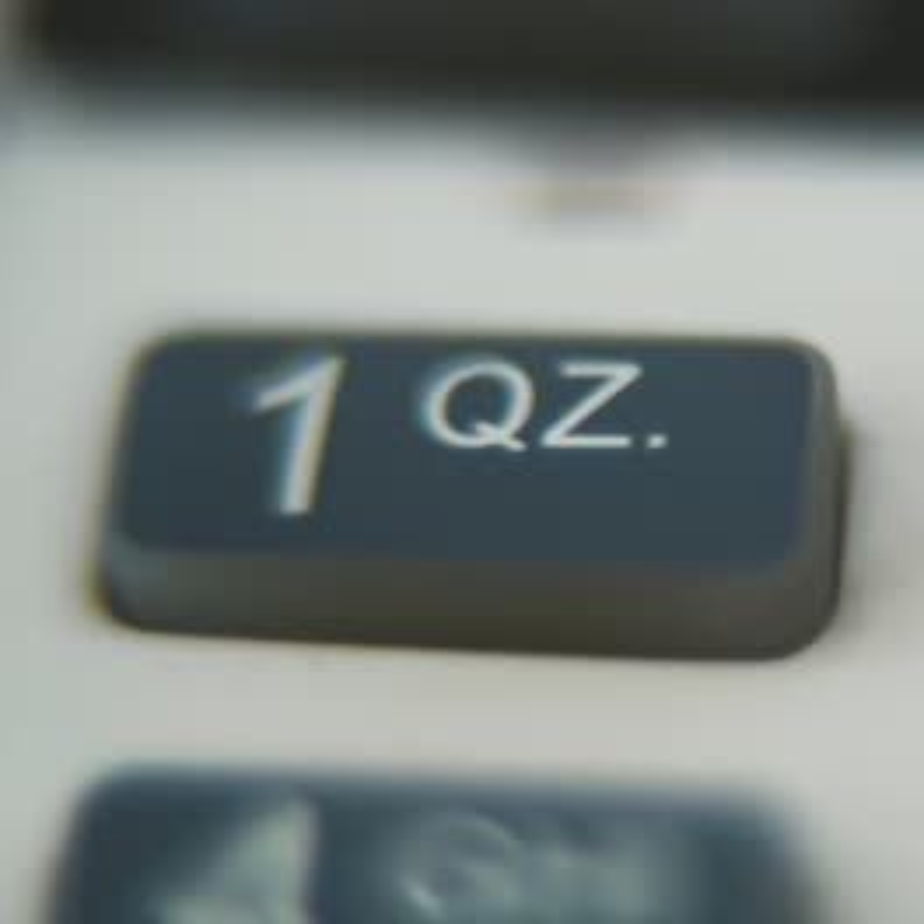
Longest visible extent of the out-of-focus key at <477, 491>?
Around 1.3 centimeters
